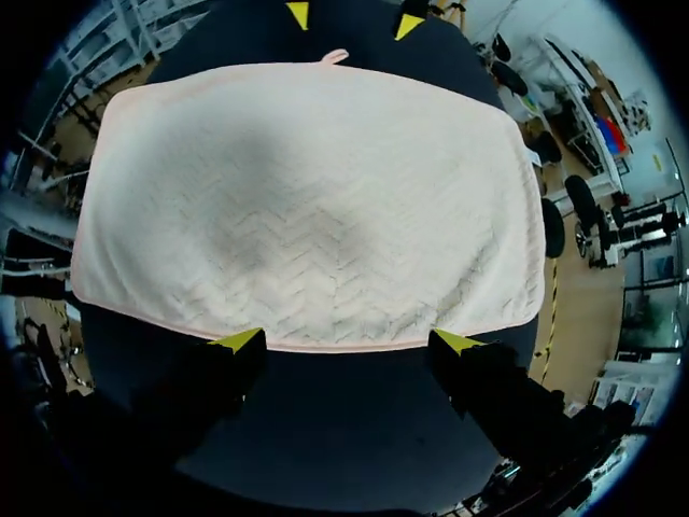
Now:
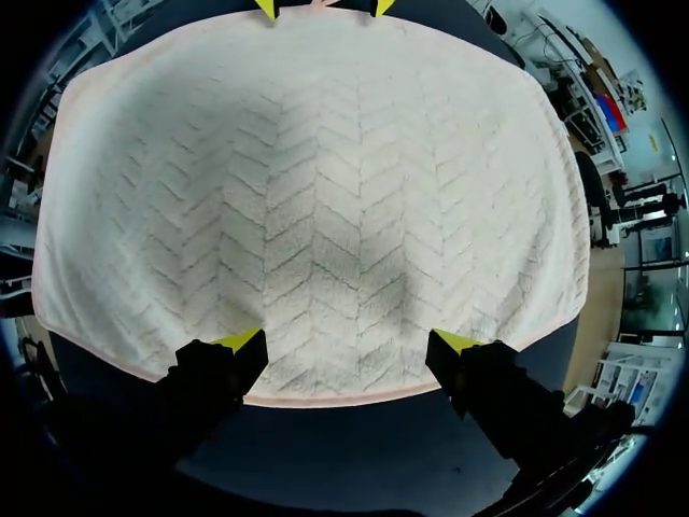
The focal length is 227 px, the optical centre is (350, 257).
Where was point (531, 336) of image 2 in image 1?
[472, 328]
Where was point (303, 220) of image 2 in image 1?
[305, 232]
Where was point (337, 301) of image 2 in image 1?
[323, 284]
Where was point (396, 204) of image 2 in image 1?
[366, 225]
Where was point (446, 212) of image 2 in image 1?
[401, 232]
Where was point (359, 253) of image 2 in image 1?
[338, 254]
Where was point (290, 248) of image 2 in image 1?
[296, 249]
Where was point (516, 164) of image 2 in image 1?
[470, 194]
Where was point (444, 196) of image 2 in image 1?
[401, 220]
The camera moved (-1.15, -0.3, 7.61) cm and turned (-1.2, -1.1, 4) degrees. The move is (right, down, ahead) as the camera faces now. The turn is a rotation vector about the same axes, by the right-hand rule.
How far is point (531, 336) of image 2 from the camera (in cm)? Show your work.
In image 1: (472, 328)
Lens distortion: too large to triangulate
Depth ≈ 14.2 cm
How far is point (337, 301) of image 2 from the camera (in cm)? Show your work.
In image 1: (323, 284)
Lens distortion: small
Without the rotation = (323, 284) rotated by (1.2, 1.1, -4) degrees = (329, 281)
Parallax in y = 281 - 301 = -20 px
Pixels from centre = 281 - 257 = 24 px
Depth = (focal length × move down - pixels from centre × move ahead) / parallax = (227 × (-0.3) - 24 × 7.61) / (-20) = (-68.1 - 182.64) / (-20) = -250.74 / (-20) = 12.5 cm
